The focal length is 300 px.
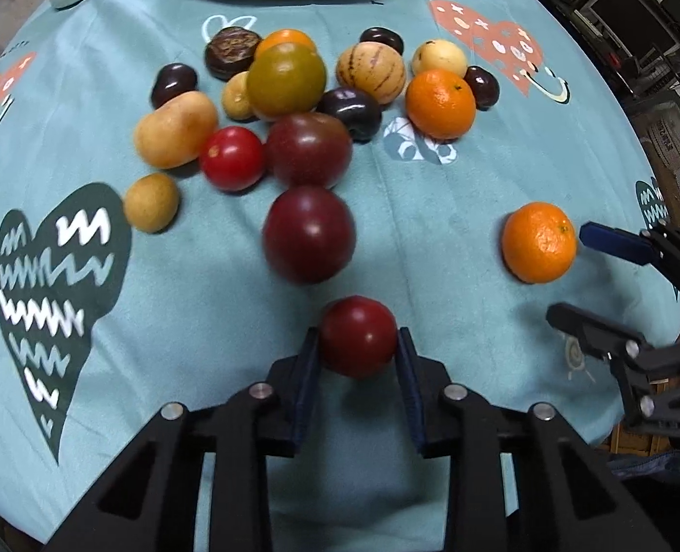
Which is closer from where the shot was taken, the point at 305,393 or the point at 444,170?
the point at 305,393

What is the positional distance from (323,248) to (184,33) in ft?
0.681

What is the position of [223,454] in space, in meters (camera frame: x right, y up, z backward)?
(-0.027, -0.041, -0.056)

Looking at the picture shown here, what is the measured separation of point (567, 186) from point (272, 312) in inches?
9.15

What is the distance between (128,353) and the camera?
113mm

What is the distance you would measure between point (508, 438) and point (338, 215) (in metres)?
0.093

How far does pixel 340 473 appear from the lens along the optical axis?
0.390 feet

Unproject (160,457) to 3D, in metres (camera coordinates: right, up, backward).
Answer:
(-0.043, -0.044, -0.052)

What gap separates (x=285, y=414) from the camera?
76 mm

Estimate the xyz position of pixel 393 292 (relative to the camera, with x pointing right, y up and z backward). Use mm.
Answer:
(25, -8, -140)

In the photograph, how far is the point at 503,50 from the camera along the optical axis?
0.657ft

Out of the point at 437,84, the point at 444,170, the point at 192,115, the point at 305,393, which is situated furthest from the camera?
the point at 444,170

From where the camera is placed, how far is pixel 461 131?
0.149m

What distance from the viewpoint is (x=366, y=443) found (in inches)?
4.88

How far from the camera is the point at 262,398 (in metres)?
0.077

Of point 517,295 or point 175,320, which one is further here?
point 517,295

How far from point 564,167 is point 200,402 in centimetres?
29.6

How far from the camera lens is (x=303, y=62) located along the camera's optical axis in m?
0.106

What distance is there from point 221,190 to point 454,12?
0.291m

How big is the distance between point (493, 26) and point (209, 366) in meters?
0.393

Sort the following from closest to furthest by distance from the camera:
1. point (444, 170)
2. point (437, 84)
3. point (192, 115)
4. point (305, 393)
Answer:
point (305, 393) → point (192, 115) → point (437, 84) → point (444, 170)

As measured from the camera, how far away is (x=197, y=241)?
12.9 cm
